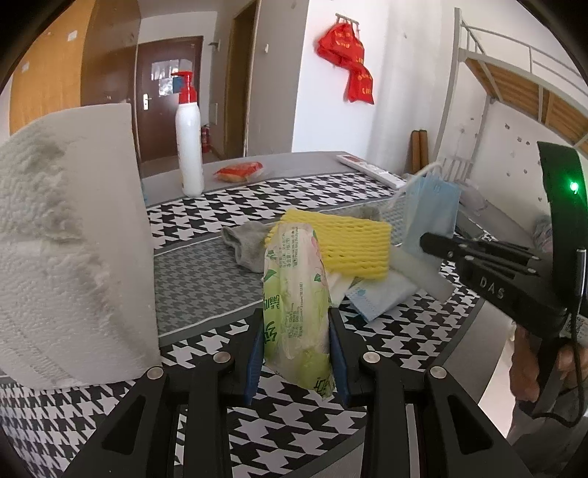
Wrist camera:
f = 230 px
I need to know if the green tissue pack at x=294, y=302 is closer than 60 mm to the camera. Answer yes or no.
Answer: No
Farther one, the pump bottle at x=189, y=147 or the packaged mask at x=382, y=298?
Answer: The pump bottle
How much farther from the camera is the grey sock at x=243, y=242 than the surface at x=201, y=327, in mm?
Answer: 57 mm
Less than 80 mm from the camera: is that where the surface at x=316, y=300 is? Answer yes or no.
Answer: No
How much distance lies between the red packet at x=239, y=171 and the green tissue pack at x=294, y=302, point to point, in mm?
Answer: 325 mm
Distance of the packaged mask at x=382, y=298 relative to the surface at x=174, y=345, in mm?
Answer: 172 mm
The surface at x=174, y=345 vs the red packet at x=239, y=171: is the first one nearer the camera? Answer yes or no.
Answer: Yes
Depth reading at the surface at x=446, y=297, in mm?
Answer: 164 mm
